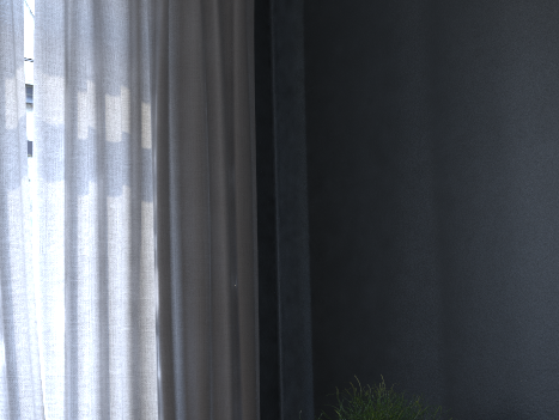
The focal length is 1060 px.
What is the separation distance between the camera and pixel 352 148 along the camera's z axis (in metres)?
4.07

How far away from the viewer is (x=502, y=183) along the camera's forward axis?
3516 millimetres

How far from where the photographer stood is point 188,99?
3.92 meters

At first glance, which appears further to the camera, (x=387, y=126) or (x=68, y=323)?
(x=387, y=126)

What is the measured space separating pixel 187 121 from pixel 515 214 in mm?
1240

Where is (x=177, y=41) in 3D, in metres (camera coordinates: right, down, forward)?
(-0.37, -0.62, 3.96)

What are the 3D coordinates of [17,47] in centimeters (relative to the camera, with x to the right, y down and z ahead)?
(-85, -53, 351)

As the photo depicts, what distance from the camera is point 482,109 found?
361 centimetres

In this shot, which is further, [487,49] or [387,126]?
[387,126]

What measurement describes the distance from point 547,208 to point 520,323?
1.25ft

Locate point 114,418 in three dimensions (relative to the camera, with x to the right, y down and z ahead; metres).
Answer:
(-0.55, 0.69, 3.49)

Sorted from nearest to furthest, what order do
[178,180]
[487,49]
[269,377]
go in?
[487,49], [178,180], [269,377]

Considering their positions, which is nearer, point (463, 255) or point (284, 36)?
point (463, 255)

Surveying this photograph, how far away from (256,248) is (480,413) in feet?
3.61

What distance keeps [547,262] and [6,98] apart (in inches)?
70.4

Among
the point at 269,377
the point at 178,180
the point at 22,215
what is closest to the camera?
the point at 22,215

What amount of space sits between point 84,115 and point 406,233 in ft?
3.94

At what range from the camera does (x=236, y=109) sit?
13.2 feet

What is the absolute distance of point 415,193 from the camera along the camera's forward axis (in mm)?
3804

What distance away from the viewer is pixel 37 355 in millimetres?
3377

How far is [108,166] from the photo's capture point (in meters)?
3.63

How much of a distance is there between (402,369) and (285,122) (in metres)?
1.19

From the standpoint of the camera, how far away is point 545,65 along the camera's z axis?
135 inches
